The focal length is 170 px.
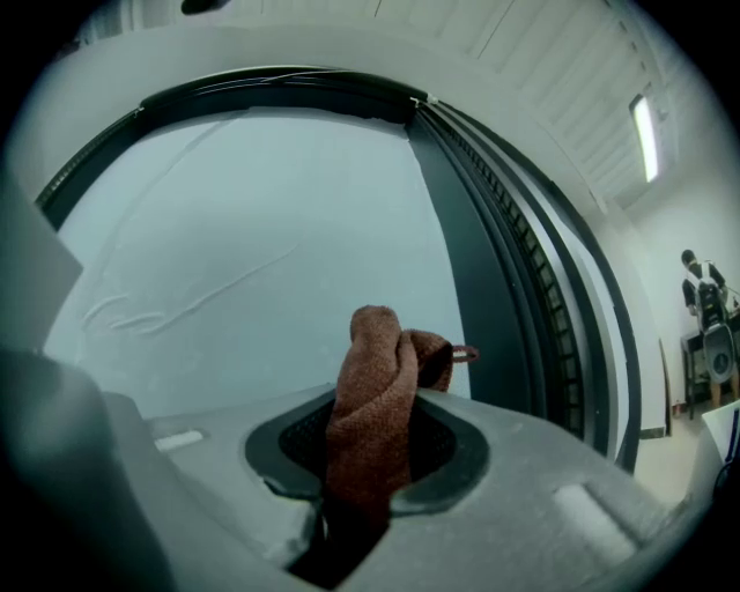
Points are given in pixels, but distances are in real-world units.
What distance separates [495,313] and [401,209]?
6.01 inches

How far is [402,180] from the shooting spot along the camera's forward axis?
0.229m

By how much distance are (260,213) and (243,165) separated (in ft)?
0.362

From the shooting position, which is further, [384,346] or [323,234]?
[323,234]

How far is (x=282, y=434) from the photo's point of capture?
0.050m

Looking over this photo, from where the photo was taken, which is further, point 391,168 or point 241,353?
point 391,168

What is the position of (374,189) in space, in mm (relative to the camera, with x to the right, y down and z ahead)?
(4, -134, 202)

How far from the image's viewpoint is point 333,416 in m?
0.075

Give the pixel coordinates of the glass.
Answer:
[254,254]

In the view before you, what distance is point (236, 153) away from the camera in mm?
177

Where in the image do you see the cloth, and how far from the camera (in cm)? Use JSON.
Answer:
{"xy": [376, 399], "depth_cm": 7.1}

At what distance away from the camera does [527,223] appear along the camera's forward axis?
0.333 feet

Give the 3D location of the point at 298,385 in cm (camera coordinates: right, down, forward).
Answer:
(-4.7, 5.9, 10.2)

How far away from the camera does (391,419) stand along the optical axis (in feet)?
0.225

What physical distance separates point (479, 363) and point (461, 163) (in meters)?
0.219

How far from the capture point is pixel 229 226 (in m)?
0.132

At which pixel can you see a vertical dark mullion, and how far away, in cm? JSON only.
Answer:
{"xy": [486, 278], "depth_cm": 13.3}

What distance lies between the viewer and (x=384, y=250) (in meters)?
0.164

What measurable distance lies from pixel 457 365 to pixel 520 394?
0.055 meters

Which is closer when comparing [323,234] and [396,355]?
[396,355]
